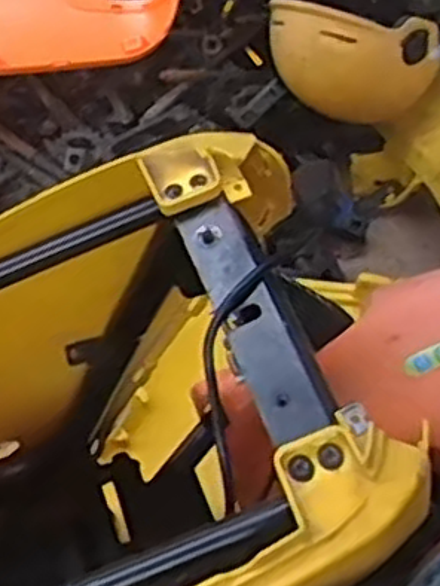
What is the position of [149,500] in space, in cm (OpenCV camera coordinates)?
(-6.4, 18.4, 83.1)

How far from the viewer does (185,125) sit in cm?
116.8

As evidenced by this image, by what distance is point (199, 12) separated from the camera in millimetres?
1218

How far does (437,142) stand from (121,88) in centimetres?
41.2

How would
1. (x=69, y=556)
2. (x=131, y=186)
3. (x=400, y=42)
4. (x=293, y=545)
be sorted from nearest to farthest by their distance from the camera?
(x=293, y=545) < (x=131, y=186) < (x=69, y=556) < (x=400, y=42)

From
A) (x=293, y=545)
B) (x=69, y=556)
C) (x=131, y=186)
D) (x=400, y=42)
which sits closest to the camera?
(x=293, y=545)

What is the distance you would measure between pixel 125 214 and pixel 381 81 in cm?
68.3

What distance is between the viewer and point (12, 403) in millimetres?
991

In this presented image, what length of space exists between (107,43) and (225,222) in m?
0.679

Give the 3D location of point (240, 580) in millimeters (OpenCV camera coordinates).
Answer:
(9, 140, 463)

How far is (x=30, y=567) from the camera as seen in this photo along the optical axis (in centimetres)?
78.1

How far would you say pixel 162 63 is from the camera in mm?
1188

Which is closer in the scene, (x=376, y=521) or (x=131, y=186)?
(x=376, y=521)

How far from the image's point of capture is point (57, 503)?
0.833 metres

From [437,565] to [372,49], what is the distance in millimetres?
734

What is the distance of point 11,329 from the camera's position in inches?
38.71

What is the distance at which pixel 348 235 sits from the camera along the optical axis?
122.7 centimetres

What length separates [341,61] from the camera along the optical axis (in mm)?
1124

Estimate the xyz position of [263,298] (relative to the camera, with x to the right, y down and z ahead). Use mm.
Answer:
(24, 3, 521)

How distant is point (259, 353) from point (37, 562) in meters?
0.378

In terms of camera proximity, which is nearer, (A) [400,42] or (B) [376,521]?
(B) [376,521]

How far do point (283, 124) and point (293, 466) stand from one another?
80.2 centimetres

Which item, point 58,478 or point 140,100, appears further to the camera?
point 140,100
